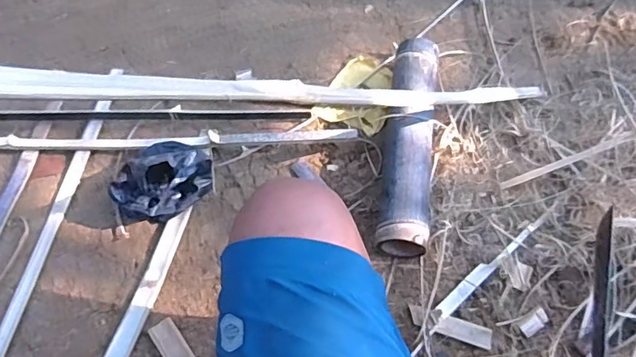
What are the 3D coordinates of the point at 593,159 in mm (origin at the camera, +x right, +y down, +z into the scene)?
(541, -38, 997)

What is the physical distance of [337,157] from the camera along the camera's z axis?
3.529 feet

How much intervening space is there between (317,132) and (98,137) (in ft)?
1.633

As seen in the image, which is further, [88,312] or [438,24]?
[438,24]

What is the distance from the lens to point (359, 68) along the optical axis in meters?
1.182

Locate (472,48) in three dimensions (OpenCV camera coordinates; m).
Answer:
(0.364, -0.307, 1.199)

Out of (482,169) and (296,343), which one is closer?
(296,343)

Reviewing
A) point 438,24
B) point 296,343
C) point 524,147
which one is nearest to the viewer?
point 296,343

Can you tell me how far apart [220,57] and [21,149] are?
1.619 ft

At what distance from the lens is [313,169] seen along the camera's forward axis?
1.058 metres

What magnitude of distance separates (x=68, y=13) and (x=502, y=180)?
45.45 inches

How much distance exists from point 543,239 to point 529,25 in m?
0.579

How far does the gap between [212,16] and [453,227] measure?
0.821 metres

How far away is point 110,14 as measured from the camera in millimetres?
1322

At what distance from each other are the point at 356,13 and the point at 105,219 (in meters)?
0.771

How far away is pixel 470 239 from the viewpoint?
0.962 m

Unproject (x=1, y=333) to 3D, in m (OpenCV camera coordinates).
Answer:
(-0.581, 0.284, 0.931)

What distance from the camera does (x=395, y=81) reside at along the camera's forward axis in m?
1.081

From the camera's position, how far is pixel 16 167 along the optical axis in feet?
3.627

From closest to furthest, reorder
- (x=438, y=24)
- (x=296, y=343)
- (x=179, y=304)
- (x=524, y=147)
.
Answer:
(x=296, y=343), (x=179, y=304), (x=524, y=147), (x=438, y=24)

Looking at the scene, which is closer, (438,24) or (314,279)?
(314,279)

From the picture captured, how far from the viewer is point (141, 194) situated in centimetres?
96.5

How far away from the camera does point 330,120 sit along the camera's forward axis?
3.684 ft
